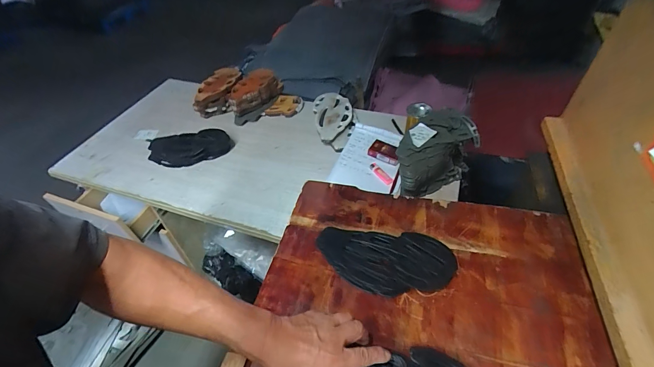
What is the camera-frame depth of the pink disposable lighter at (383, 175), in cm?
88.5
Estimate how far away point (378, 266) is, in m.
0.554
